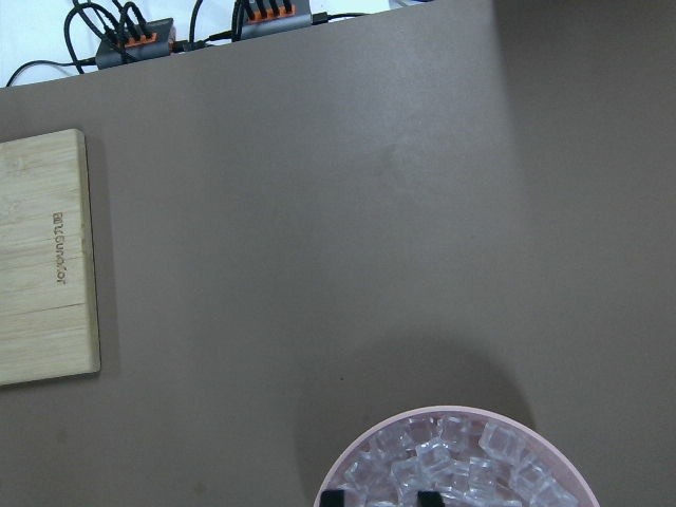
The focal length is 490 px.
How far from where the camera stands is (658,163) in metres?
0.428

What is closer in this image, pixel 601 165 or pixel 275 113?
pixel 601 165

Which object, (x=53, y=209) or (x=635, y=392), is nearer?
(x=635, y=392)

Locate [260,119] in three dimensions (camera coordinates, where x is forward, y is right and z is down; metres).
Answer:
(0.480, -0.077, -0.130)

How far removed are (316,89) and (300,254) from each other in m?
0.163

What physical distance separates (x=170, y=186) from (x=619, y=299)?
424 millimetres

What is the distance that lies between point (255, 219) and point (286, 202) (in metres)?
0.034

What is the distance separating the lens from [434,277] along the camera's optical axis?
438 mm

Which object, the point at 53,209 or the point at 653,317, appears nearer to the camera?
the point at 653,317

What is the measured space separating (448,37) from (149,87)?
0.303 metres

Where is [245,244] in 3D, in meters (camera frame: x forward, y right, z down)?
(0.464, -0.089, -0.007)

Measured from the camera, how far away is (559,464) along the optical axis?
325 mm

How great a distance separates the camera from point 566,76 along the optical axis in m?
0.449

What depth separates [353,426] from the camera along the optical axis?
0.430 meters

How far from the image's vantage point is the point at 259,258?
0.461 m

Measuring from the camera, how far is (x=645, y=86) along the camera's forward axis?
439 mm

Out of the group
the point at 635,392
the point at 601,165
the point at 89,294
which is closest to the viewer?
the point at 635,392

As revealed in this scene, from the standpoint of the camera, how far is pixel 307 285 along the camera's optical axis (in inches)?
17.78

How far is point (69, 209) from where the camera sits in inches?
18.64

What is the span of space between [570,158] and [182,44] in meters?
0.457

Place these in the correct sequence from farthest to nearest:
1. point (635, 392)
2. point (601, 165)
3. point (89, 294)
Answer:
1. point (89, 294)
2. point (601, 165)
3. point (635, 392)

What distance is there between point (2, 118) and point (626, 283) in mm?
633

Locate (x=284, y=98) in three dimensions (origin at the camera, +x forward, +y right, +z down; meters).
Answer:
(0.480, -0.054, -0.151)
